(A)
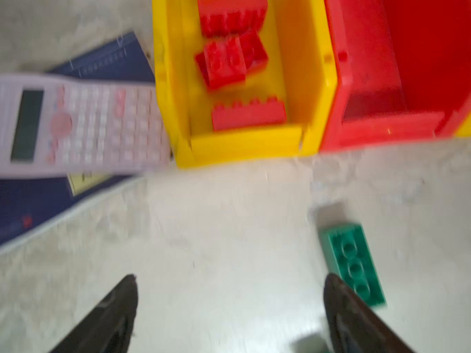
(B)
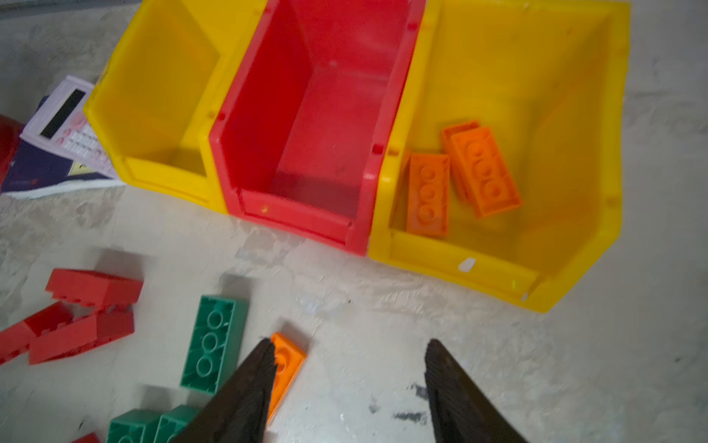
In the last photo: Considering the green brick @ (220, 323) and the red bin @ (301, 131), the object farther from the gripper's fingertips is the red bin.
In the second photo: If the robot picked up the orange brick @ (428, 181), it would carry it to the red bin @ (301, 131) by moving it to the left in the frame.
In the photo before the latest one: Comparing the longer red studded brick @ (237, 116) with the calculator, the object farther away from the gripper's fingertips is the calculator.
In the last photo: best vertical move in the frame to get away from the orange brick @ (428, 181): down
